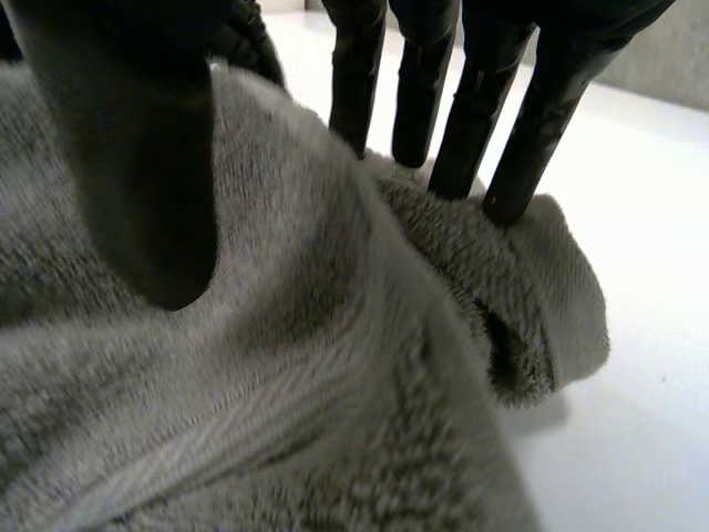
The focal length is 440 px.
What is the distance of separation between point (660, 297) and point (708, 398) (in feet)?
0.224

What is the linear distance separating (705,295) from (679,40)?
1.520 ft

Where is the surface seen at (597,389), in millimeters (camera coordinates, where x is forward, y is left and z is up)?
(182, -104, -53)

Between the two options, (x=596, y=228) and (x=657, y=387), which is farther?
(x=596, y=228)

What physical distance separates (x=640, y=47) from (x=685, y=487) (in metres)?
0.600

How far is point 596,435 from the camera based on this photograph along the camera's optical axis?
0.165 metres

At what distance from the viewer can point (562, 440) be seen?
16.2 centimetres

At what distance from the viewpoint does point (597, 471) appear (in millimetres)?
153

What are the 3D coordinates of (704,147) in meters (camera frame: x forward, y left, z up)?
(0.443, -0.362, 0.117)

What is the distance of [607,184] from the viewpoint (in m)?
0.355

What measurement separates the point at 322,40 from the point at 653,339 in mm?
644

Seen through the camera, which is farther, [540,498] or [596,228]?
[596,228]

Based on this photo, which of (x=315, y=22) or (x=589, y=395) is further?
(x=315, y=22)

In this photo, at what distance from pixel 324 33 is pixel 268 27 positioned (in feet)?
0.324

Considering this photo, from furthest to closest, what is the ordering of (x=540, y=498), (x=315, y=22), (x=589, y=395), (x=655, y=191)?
(x=315, y=22), (x=655, y=191), (x=589, y=395), (x=540, y=498)

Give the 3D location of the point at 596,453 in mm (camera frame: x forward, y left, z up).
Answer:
(159, -90, -70)

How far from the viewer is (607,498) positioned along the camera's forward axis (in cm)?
14.6

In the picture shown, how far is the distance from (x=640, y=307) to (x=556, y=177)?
163mm

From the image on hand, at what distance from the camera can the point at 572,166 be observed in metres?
0.382

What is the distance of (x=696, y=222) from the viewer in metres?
0.310

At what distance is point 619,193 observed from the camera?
342 mm

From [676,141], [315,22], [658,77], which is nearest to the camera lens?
[676,141]

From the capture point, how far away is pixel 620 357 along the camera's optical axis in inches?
7.76
